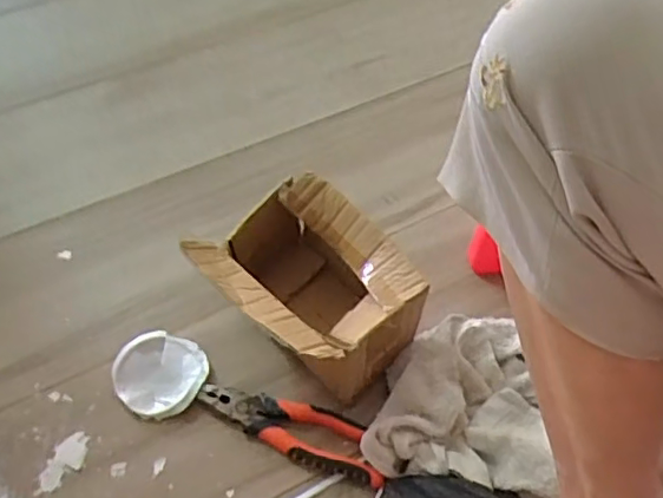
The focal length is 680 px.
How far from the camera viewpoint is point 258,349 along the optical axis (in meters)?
0.688

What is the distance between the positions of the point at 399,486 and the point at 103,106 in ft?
1.927

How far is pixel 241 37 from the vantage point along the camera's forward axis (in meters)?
0.977

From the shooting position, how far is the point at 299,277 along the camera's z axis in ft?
2.384

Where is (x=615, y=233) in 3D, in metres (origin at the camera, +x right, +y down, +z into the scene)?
(0.140, -0.008, 0.336)

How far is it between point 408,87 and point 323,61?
0.423 feet

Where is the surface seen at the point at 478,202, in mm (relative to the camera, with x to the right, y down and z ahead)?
(87, -28, 404)

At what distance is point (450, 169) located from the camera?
41.7cm

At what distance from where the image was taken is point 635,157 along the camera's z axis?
1.022ft

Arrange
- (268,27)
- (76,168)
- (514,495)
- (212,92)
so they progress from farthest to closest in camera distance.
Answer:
(268,27) > (212,92) > (76,168) > (514,495)

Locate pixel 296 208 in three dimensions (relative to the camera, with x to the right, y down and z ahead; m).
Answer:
(-0.035, -0.040, 0.677)

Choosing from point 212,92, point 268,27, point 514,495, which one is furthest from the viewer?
point 268,27

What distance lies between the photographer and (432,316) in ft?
2.394

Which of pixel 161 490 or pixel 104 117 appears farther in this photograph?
pixel 104 117

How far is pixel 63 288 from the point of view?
2.381ft

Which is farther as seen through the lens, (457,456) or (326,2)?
(326,2)

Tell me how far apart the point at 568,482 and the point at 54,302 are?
0.524m

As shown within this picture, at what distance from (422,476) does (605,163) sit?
0.383m

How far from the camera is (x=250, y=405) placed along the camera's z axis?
0.648 meters

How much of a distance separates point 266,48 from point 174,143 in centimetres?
21.7

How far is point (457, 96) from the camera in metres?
0.941

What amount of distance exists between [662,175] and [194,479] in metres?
0.479

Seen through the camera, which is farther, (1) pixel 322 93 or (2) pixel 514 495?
(1) pixel 322 93
